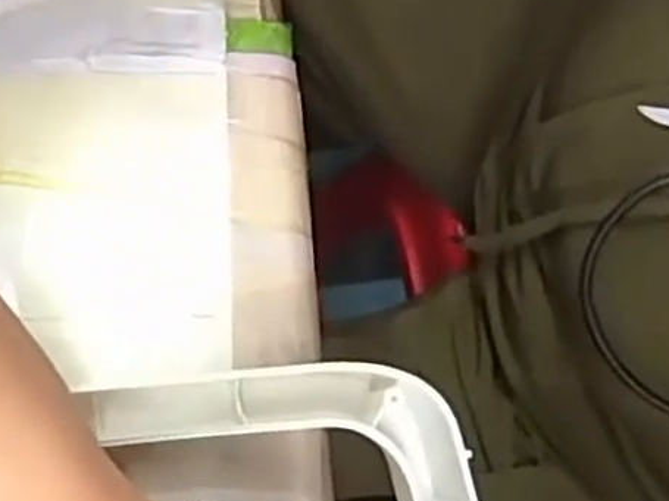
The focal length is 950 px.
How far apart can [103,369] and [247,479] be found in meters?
0.046

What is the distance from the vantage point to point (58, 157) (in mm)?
248

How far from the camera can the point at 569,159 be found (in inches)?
14.15

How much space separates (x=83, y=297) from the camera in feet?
0.791

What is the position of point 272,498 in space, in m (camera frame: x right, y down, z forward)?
(-0.017, 0.063, 0.242)

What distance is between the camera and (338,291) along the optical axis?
100.0cm

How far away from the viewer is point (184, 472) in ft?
0.767

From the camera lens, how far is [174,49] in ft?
0.853

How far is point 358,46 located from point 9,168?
335 millimetres

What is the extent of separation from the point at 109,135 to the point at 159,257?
1.44 inches

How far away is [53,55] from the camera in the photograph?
0.820ft

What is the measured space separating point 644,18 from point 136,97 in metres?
0.196

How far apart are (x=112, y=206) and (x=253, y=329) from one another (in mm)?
50

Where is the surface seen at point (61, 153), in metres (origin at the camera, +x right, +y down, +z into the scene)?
(-0.075, -0.026, 0.248)

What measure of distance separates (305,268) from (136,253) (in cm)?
4.6

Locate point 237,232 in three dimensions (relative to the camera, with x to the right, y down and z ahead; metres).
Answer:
(-0.027, -0.005, 0.255)

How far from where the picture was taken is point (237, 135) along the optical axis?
0.855ft

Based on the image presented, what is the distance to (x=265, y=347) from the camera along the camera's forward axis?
0.248m
